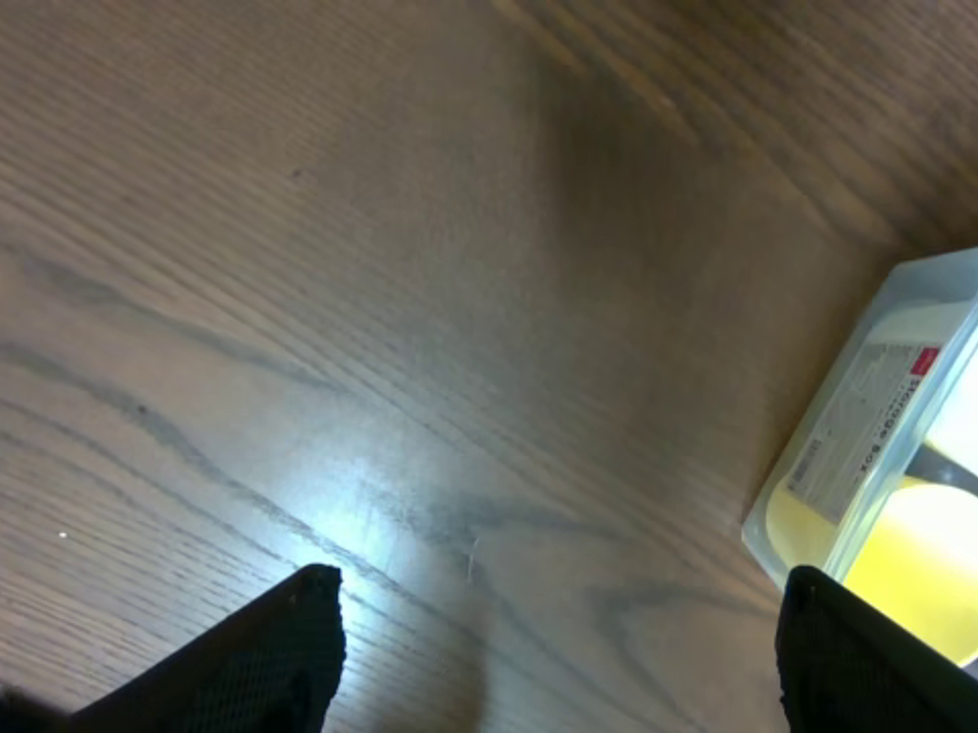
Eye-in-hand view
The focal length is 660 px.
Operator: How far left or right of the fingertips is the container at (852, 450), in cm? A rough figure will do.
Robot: right by 12
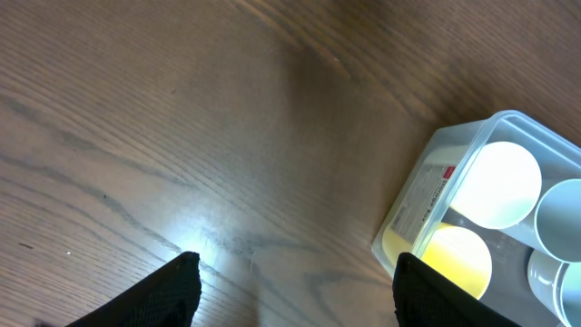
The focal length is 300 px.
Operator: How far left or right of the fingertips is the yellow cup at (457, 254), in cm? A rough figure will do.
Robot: right by 14
